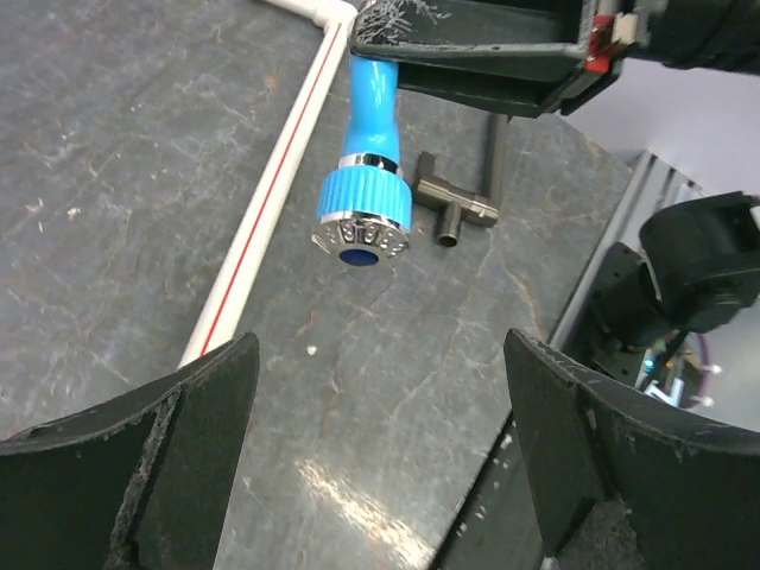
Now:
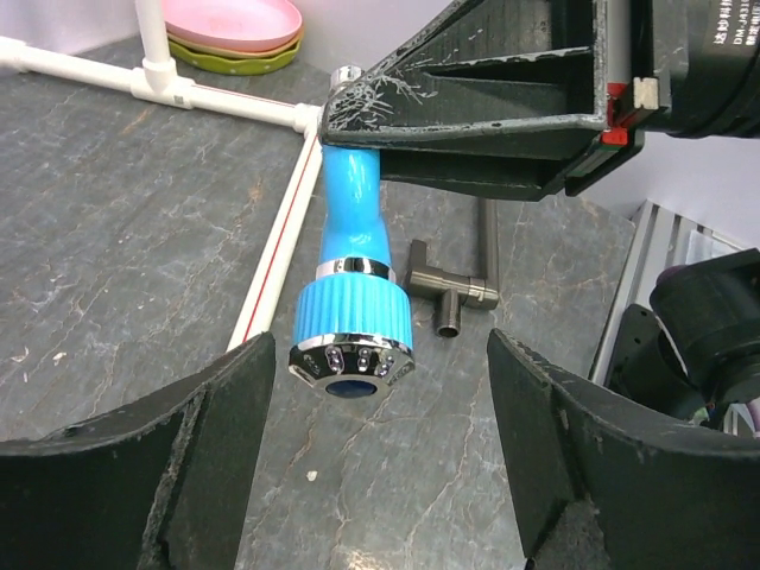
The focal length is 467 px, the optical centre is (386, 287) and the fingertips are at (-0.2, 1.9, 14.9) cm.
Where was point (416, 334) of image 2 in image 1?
[416, 239]
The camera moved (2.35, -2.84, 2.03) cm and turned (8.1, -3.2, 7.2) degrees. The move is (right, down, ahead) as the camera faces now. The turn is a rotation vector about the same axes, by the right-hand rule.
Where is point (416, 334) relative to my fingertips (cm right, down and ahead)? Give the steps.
Same point in image 1: (416, 239)
Lens distortion: small
Corrected for the turn = (416, 239) rotated by (-8.1, 3.2, -7.2) degrees = (440, 300)
Disparity in y = 300 - 334 = -34 px
Pixels from centre = 300 - 287 = 13 px
Depth = (focal length × move down - pixels from centre × move ahead) / disparity = (467 × (-2.84) - 13 × 2.03) / (-34) = (-1326.28 - 26.39) / (-34) = -1352.67 / (-34) = 39.8 cm
Right of the camera = (x - centre x) × depth / focal length = (416 - 386) × 39.8 / 467 = 2.6 cm
Down from the camera = (y - centre y) × depth / focal length = (334 - 287) × 39.8 / 467 = 4.0 cm
Offset = (right, down, depth) - fingertips = (2.6, 4.0, 39.8) - (-0.2, 1.9, 14.9) = (2.8, 2.1, 24.9) cm
Between the fingers? no
